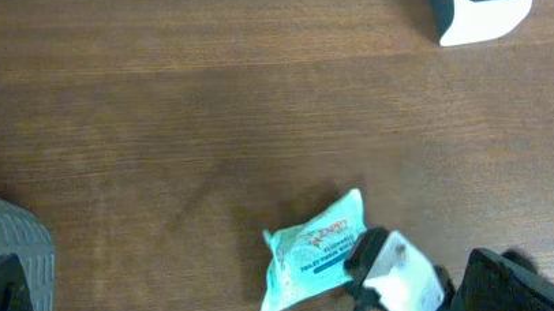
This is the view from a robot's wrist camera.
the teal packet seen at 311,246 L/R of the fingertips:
right
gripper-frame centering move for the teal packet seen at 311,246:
right: 6.0 cm; down: 22.6 cm
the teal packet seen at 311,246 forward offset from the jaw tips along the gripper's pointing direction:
26.1 cm
